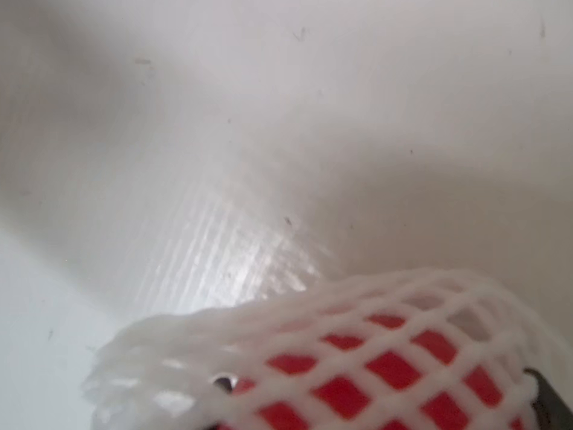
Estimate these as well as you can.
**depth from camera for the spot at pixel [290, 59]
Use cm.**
11.6 cm

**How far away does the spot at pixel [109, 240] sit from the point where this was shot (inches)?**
6.0 in

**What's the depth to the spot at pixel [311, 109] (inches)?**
4.6 in

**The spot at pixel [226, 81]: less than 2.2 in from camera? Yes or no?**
no

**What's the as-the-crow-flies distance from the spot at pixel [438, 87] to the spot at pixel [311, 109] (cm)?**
3.6 cm

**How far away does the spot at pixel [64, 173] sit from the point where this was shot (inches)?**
6.1 in

